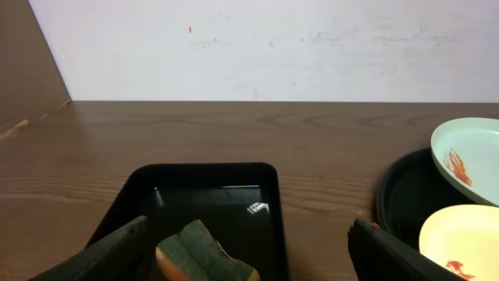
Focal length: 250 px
Q1. What lateral correction lines the TCP up with the yellow plate near (460, 230) in cm?
A1. right 22.4

Q2. Along the line the hand is pointing, how far ahead of the fingertips does the yellow plate near (460, 230) lie in cm? Number only.
A2. 12.9

Q3. As viewed from the wrist camera, by how much is the yellow plate near (460, 230) above or below the gripper's line in cm?
A3. down 13.2

